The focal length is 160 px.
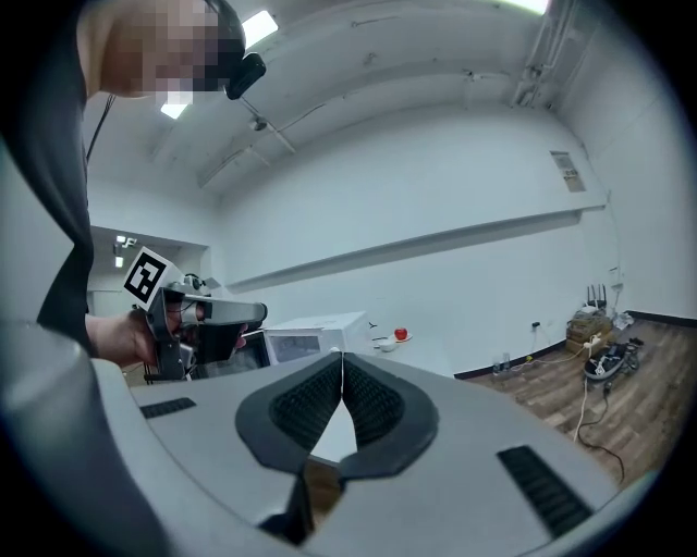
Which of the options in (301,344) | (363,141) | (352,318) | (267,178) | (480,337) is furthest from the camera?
(267,178)

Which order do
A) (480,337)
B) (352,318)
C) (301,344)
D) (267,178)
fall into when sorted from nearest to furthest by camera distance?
(352,318) → (301,344) → (480,337) → (267,178)

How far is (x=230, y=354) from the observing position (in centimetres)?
19.2

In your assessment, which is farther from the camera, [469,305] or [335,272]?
[335,272]

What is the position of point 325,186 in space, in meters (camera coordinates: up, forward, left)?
(0.970, 1.702, 0.235)

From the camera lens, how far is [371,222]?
152.3 cm

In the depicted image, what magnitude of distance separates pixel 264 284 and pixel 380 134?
236.4cm

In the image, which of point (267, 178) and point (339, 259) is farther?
point (267, 178)

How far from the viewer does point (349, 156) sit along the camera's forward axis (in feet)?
5.327

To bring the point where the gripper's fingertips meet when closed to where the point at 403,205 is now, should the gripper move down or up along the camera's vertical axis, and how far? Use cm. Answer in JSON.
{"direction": "up", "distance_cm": 69.4}

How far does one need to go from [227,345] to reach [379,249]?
1.556 m

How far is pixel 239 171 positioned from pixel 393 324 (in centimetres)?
299.1

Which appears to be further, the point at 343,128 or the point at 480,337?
the point at 343,128

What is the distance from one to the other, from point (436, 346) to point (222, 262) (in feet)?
9.680

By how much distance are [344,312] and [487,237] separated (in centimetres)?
162.1

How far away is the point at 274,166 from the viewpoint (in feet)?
6.500

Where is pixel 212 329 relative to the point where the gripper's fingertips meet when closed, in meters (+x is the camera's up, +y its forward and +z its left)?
(-0.021, 0.072, 0.171)

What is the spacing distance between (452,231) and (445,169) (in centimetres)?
62.9

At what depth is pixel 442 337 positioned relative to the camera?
4.539 feet

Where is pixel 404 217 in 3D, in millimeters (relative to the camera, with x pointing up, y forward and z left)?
(520, 1422, -535)

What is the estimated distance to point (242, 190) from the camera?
2.189m

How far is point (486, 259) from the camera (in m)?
1.270

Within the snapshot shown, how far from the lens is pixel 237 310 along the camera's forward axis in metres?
0.179

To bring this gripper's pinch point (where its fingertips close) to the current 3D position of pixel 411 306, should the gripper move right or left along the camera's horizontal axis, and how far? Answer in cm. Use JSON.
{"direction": "right", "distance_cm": 62.7}

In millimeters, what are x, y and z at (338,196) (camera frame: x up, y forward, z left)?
(818, 1647, 85)

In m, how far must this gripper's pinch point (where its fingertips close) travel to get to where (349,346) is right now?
0.459

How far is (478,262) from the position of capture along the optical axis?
1.297 meters
